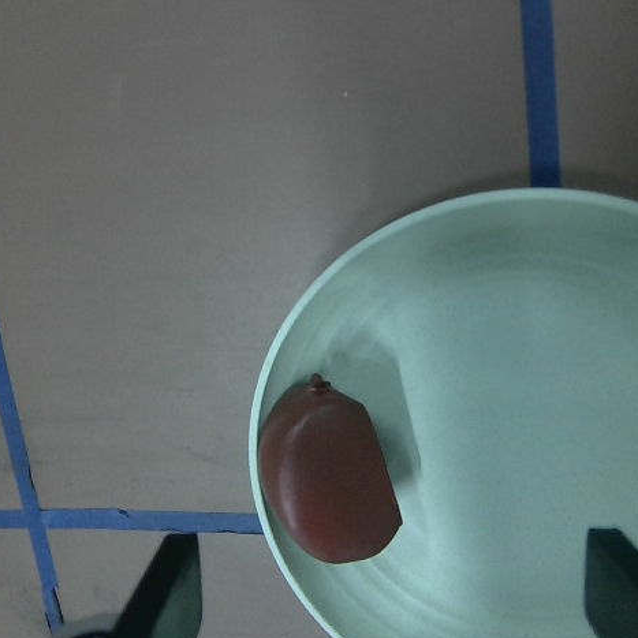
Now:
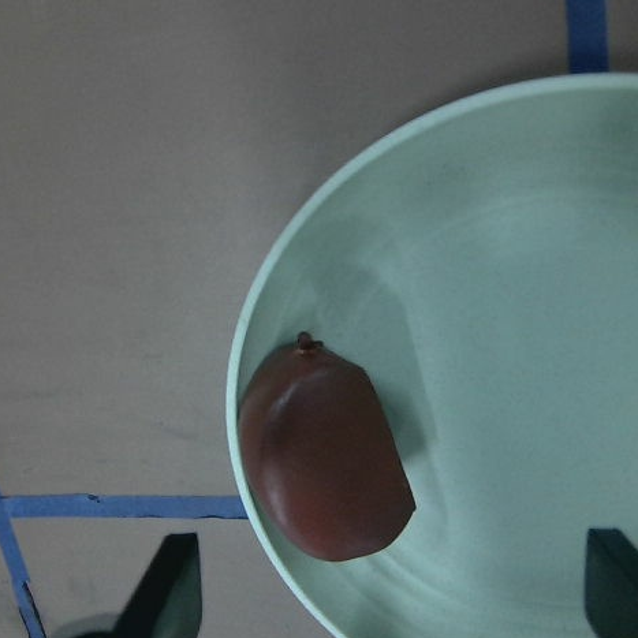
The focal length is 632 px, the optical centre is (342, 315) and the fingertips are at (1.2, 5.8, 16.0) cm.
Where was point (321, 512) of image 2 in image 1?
[325, 520]
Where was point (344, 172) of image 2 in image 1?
[356, 249]
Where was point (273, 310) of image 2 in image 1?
[292, 355]
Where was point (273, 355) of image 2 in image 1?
[290, 392]
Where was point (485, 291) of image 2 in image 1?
[463, 346]
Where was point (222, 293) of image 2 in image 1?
[248, 339]
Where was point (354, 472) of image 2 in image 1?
[353, 488]
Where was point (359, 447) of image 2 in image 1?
[358, 468]
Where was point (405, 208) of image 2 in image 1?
[400, 278]
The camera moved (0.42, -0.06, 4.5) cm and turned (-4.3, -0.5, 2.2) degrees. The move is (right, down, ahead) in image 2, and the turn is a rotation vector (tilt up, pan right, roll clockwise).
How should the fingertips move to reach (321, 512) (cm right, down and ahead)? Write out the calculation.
Same point in image 1: (325, 520)
Lens distortion: small
Without the rotation = (325, 520) rotated by (4.3, 0.5, -2.2) degrees = (338, 469)
Shift in y = 469 - 512 = -43 px
Pixels from centre = 469 - 315 = 154 px
Depth = (focal length · move down - pixels from centre · move ahead) / shift = (632 · (-0.06) - 154 · 4.5) / (-43) = (-37.92 - 693) / (-43) = -730.92 / (-43) = 17.0 cm
Right of the camera = (x - centre x) · depth / focal length = (321 - 342) · 17.0 / 632 = -0.6 cm
Down from the camera = (y - centre y) · depth / focal length = (512 - 315) · 17.0 / 632 = 5.3 cm
Offset = (right, down, depth) - fingertips = (-0.6, 5.3, 17.0) - (1.2, 5.8, 16.0) = (-1.8, -0.5, 1.0) cm
Between the fingers? maybe
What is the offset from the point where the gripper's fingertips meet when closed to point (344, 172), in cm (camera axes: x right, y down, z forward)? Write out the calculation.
Same point in image 1: (356, 249)
Lens distortion: small
Without the rotation = (356, 249) rotated by (4.3, 0.5, -2.2) degrees = (358, 200)
Shift in y = 200 - 172 = 28 px
Pixels from centre = 200 - 315 = -115 px
Depth = (focal length · move down - pixels from centre · move ahead) / shift = (632 · (-0.06) - (-115) · 4.5) / 28 = (-37.92 - (-517.5)) / 28 = 479.58 / 28 = 17.1 cm
Right of the camera = (x - centre x) · depth / focal length = (344 - 342) · 17.1 / 632 = 0.1 cm
Down from the camera = (y - centre y) · depth / focal length = (172 - 315) · 17.1 / 632 = -3.9 cm
Offset = (right, down, depth) - fingertips = (0.1, -3.9, 17.1) - (1.2, 5.8, 16.0) = (-1.1, -9.7, 1.1) cm
Between the fingers? no
